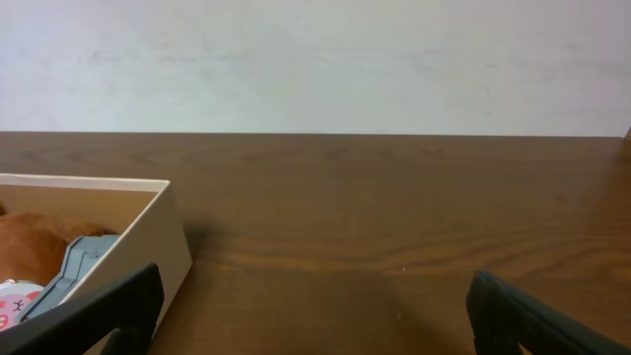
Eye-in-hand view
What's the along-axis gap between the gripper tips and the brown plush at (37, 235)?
~129 mm.
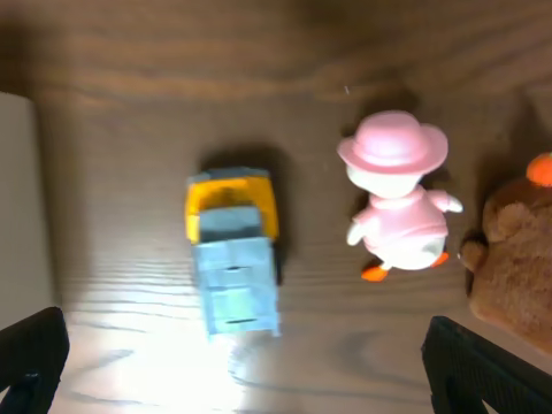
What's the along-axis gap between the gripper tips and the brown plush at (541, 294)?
~111 mm.
